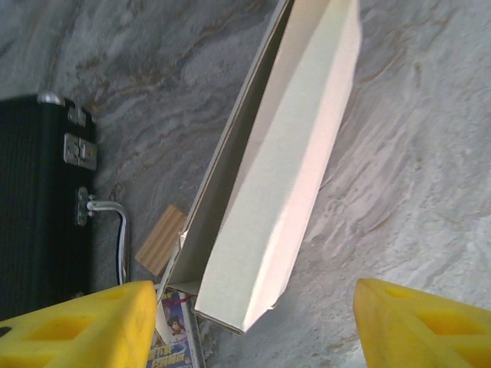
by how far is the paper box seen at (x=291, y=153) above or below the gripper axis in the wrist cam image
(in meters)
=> 0.022 m up
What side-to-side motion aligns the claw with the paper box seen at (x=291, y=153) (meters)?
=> 0.019 m right
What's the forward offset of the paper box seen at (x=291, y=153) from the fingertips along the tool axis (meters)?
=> 0.071 m
